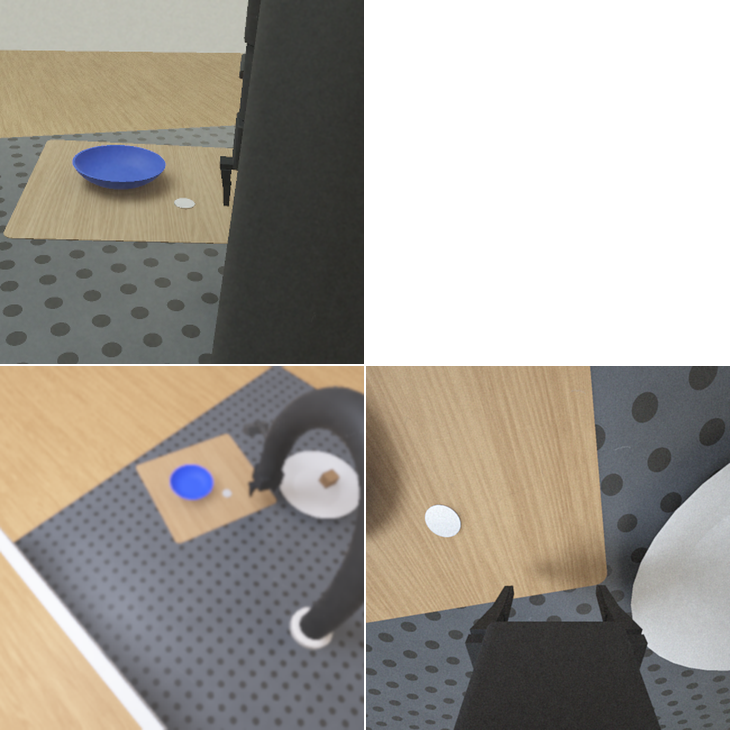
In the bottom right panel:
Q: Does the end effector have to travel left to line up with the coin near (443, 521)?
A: Yes
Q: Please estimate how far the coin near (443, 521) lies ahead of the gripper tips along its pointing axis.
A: 2.4 centimeters forward.
